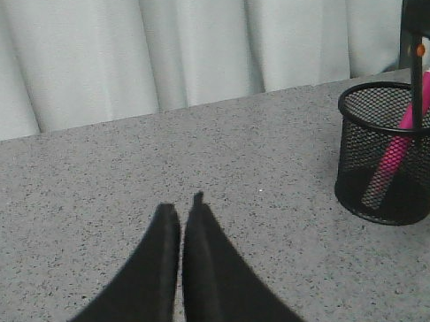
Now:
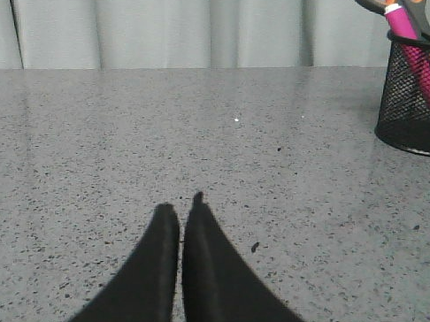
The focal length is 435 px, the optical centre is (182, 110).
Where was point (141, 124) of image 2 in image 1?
[88, 233]
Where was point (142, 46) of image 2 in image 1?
[81, 98]
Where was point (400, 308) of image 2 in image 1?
out of view
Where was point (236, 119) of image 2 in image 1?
hidden
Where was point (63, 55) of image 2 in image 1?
out of view
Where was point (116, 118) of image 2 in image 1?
[59, 228]
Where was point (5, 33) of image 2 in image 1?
out of view
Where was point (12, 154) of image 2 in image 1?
out of view
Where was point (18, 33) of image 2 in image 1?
out of view
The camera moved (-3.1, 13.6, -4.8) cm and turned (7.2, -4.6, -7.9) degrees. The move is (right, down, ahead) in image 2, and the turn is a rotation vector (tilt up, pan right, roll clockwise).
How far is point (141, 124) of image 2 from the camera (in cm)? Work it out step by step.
In image 1: (88, 233)
Lens distortion: small
With the camera's turn undone = (88, 233) rotated by (-7.2, 4.6, 7.9) degrees = (101, 280)
Shift in y = 280 - 124 = 156 px
Pixels from centre = 280 - 110 = 170 px
Depth = (focal length · move down - pixels from centre · move ahead) / shift = (435 · 13.6 - 170 · (-4.8)) / 156 = (5916 - (-816)) / 156 = 6732 / 156 = 43.2 cm
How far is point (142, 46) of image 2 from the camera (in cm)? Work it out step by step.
In image 1: (81, 98)
Lens distortion: small
With the camera's turn undone = (81, 98) rotated by (-7.2, 4.6, 7.9) degrees = (116, 141)
Shift in y = 141 - 46 = 95 px
Pixels from centre = 141 - 110 = 31 px
Depth = (focal length · move down - pixels from centre · move ahead) / shift = (435 · 13.6 - 31 · (-4.8)) / 95 = (5916 - (-148.8)) / 95 = 6064.8 / 95 = 63.8 cm
